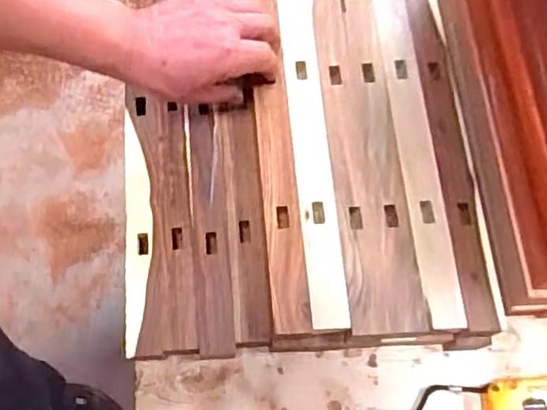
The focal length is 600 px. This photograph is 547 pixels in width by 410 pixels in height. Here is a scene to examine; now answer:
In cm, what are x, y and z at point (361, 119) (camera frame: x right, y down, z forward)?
(7.5, -7.4, 53.9)

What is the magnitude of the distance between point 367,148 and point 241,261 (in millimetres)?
144

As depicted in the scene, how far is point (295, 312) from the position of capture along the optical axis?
0.469m

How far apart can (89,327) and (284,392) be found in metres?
0.812

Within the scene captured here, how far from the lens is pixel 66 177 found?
4.363 ft

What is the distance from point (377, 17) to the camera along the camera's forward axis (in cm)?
57.6

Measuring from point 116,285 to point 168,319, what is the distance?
0.808 m

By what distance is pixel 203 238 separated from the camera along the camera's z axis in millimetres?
514

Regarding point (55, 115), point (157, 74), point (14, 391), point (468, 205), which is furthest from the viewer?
point (55, 115)

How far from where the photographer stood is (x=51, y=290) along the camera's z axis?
1228 mm

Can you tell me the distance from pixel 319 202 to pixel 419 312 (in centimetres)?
11.7

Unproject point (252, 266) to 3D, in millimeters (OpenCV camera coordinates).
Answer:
(-19, 53, 511)

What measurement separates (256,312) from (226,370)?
0.059 m

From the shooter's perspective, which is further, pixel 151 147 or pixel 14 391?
pixel 14 391

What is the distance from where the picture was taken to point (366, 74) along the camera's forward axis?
0.556 meters

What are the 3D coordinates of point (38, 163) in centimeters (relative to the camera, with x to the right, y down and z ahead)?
(-54.8, -9.7, 134.8)

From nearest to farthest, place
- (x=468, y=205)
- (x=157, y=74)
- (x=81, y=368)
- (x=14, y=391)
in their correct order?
(x=157, y=74)
(x=468, y=205)
(x=14, y=391)
(x=81, y=368)

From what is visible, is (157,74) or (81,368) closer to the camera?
(157,74)

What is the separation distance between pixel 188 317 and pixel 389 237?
0.177 meters

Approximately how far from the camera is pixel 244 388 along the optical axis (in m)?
0.504

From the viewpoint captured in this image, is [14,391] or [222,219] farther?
[14,391]

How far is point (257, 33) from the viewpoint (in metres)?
0.497

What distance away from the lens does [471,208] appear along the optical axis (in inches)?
20.54
